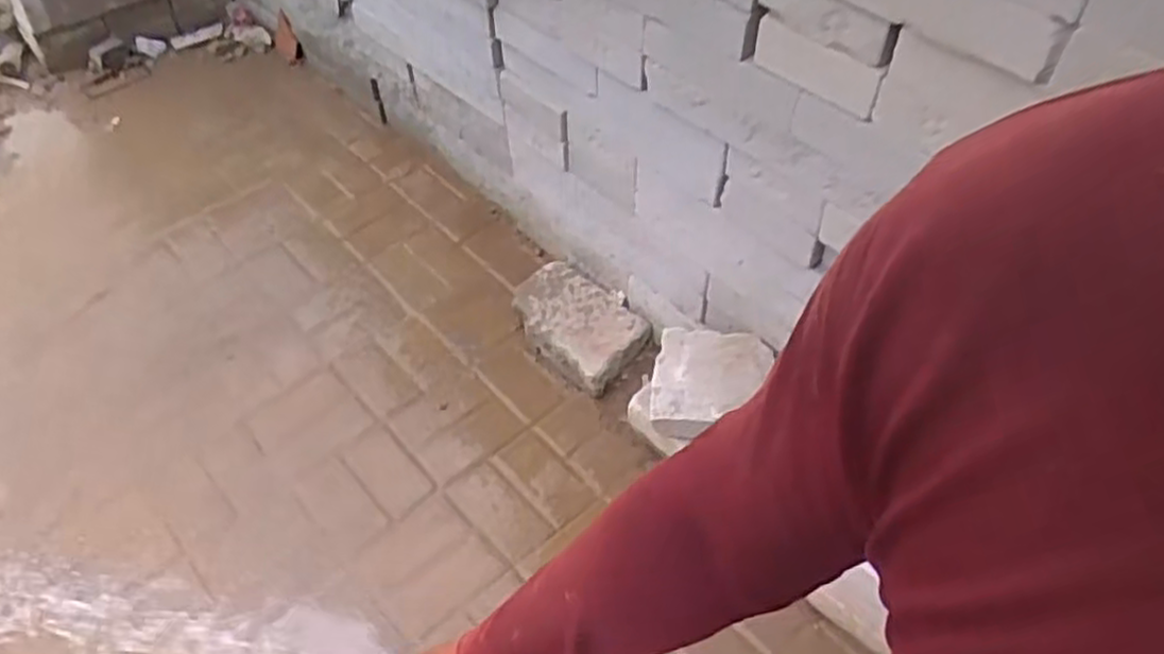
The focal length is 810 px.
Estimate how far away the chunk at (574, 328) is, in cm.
178.0
